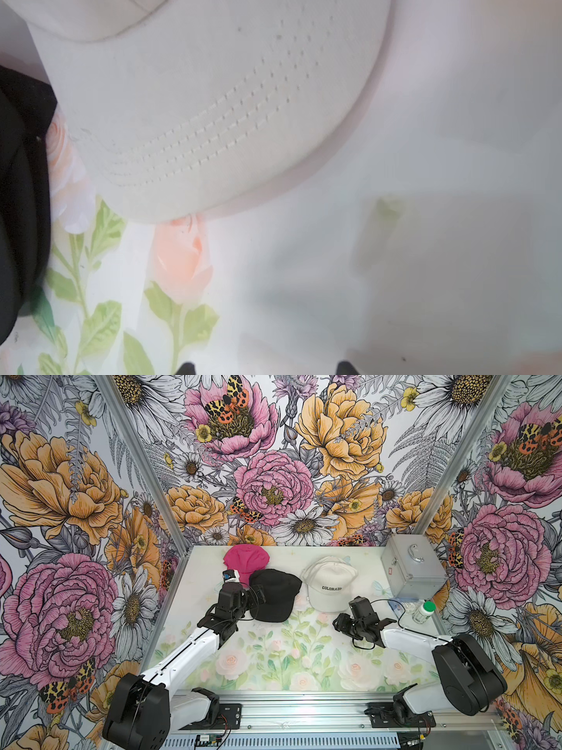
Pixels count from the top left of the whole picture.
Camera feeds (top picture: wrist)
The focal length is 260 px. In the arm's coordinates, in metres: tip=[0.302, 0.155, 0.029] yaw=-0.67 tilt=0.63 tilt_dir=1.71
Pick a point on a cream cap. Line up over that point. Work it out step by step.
Cream cap: at (213, 99)
Where the gripper would land: (290, 344)
Offset right in the image ~ -0.027 m
Offset up in the image ~ 0.097 m
Image right, in the arm's axes = (cos(yaw), sin(yaw)) = (cos(-0.67), sin(-0.67)) = (0.784, -0.621)
Image up, in the arm's axes = (-sin(yaw), cos(yaw)) = (0.621, 0.784)
Move = offset right * image right + offset up * image up = -0.027 * (0.784, -0.621) + 0.097 * (0.621, 0.784) = (0.039, 0.093) m
Target = tip + move = (0.302, 0.155) + (0.039, 0.093) = (0.341, 0.248) m
Length of the move = sqrt(0.039**2 + 0.093**2) = 0.101 m
Lined up before moving (within 0.02 m)? 0.101 >= 0.02, so no
